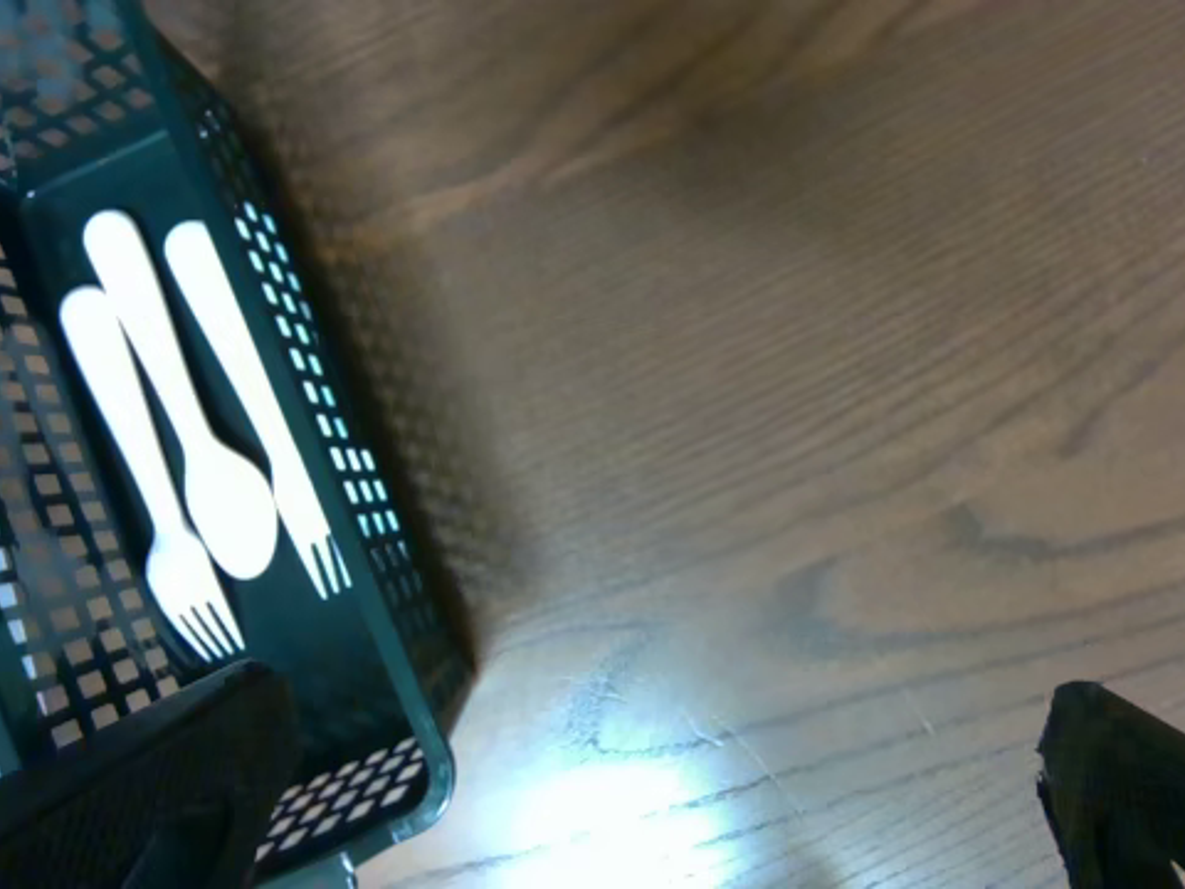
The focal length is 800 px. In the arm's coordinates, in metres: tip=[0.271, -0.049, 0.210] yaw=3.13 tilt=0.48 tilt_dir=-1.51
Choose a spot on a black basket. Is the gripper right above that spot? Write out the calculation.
Black basket: at (53, 119)
Where the gripper would land: (685, 556)
Error right in the picture ≈ -0.238 m
Error up in the picture ≈ 0.164 m
Picture right, in the arm's axes = (cos(yaw), sin(yaw)) = (cos(3.13), sin(3.13)) = (-1.000, 0.012)
Picture up, in the arm's axes = (-sin(yaw), cos(yaw)) = (-0.012, -1.000)
Move = error right × picture right + error up × picture up = -0.238 × (-1.000, 0.012) + 0.164 × (-0.012, -1.000) = (0.236, -0.167) m
Target = tip + move = (0.271, -0.049) + (0.236, -0.167) = (0.507, -0.216) m
Distance to move = √(0.236² + (-0.167)²) = 0.289 m
Lined up (within 0.02 m)? 0.289 ≥ 0.02, so no
